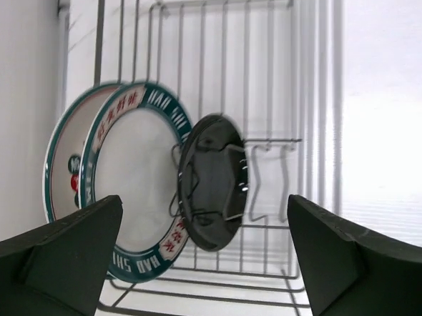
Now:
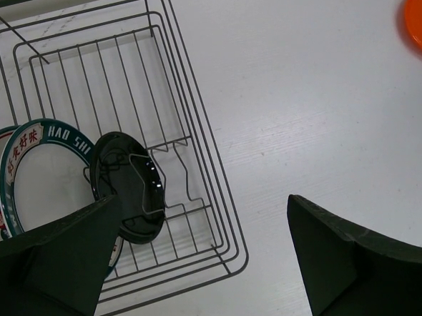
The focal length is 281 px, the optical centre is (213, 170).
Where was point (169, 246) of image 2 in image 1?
[236, 253]
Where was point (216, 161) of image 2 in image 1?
[323, 176]
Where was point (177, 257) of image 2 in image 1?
[240, 271]
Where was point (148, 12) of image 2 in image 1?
out of view
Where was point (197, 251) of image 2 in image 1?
[265, 272]
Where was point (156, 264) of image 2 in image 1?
[216, 269]
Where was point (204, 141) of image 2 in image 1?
[316, 149]
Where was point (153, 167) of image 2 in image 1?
[245, 166]
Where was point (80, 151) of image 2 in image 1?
[174, 124]
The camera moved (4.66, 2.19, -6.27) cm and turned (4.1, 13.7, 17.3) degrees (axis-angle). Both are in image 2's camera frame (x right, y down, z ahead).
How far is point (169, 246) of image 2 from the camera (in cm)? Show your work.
In image 1: (236, 253)
Lens distortion: small
Without the rotation = (236, 253) rotated by (-4.1, -13.7, -17.3) degrees = (197, 274)
Disparity in x = 197 - 169 = 28 px
Pixels from centre = 197 - 213 = -16 px
Depth = (focal length * move right - pixels from centre * move ahead) / disparity = (281 * 4.66 - (-16) * (-6.27)) / 28 = (1309.46 - 100.32) / 28 = 1209.14 / 28 = 43.2 cm
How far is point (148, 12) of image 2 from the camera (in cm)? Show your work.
In image 1: out of view, so can't triangulate
Estimated depth ≈ 43.4 cm
